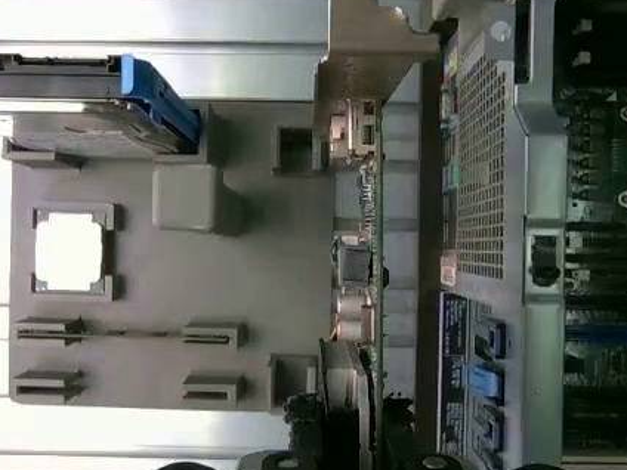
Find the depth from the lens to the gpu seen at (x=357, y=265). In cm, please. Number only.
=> 15.2
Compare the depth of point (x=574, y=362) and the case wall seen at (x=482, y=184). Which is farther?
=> point (x=574, y=362)
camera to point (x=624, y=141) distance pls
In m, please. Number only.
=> 0.378
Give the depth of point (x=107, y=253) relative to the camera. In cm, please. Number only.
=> 39.0
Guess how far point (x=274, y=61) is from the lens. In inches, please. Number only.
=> 15.8
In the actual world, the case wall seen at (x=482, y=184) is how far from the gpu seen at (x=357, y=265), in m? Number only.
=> 0.159
